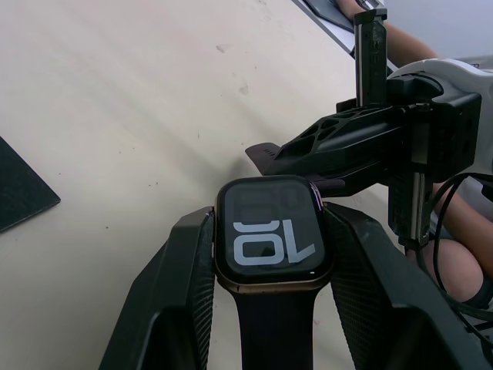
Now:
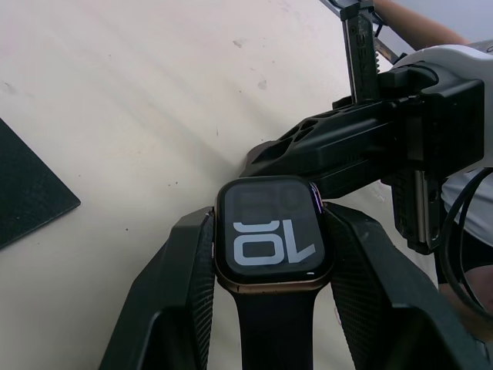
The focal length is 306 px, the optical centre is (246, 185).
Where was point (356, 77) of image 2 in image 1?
moved
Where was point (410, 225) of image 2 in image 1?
moved
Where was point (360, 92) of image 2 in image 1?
moved
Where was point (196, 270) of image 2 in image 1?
on the gripper
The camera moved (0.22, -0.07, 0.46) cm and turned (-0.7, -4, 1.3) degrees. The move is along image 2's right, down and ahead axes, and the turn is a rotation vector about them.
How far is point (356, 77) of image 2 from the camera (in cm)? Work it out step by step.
In image 1: it moved, so can't triangulate
Depth ≈ 14.5 cm
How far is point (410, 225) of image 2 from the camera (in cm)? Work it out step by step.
In image 1: it moved, so can't triangulate
Depth ≈ 15.0 cm
